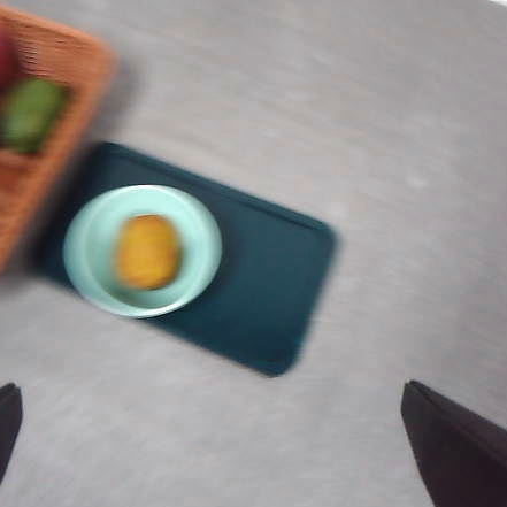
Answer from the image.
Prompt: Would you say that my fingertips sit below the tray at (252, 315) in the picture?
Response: Yes

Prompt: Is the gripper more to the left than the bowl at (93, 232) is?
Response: No

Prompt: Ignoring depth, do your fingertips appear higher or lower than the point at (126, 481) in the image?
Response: Higher

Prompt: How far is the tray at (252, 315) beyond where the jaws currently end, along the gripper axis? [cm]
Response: 32.7 cm

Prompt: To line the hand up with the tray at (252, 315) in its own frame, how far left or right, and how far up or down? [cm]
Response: 3.7 cm right, 13.6 cm down

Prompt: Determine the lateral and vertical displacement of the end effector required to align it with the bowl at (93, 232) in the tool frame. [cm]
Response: 10.5 cm left, 6.0 cm down

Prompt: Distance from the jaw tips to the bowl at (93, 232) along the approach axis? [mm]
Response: 338 mm

